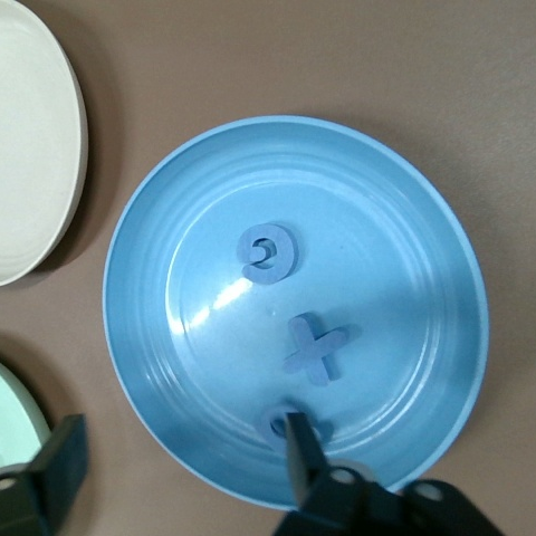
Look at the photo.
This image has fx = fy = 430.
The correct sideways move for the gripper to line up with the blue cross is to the right.
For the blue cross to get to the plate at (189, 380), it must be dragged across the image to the left.
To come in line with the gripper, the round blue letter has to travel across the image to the left.
